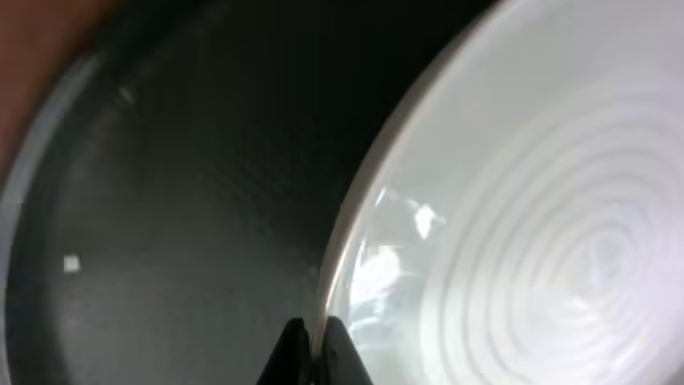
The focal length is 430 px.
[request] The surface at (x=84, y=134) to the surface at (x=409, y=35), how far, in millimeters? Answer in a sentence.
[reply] In the real scene, the surface at (x=84, y=134) and the surface at (x=409, y=35) are separated by 123 millimeters, point to point.
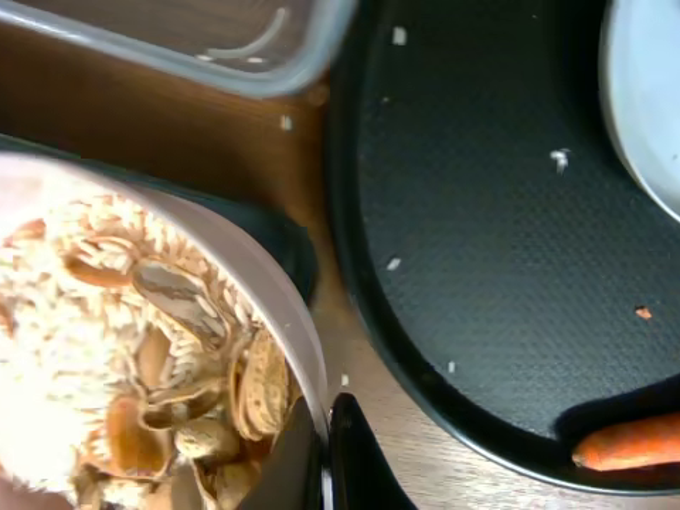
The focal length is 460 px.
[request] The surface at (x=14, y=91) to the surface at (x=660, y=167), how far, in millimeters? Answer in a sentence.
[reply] In the real scene, the surface at (x=14, y=91) and the surface at (x=660, y=167) are separated by 300 millimeters, point to point.
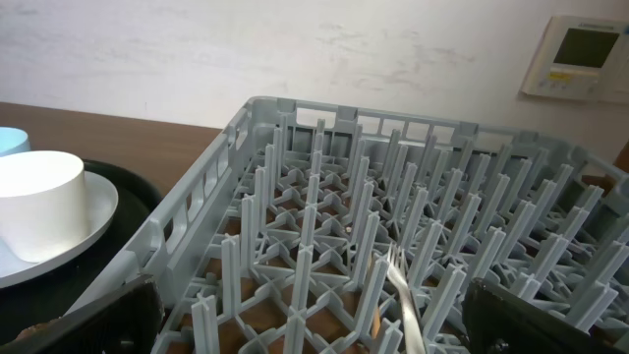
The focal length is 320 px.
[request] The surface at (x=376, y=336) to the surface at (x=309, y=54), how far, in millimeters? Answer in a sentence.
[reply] In the real scene, the surface at (x=376, y=336) and the surface at (x=309, y=54) are separated by 456 millimeters, point to point.
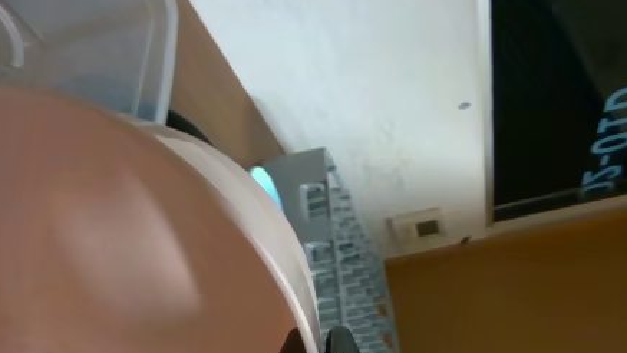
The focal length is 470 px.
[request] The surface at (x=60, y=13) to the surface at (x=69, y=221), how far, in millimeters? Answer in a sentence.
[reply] In the real scene, the surface at (x=60, y=13) and the surface at (x=69, y=221) are separated by 250 millimeters, point to point.
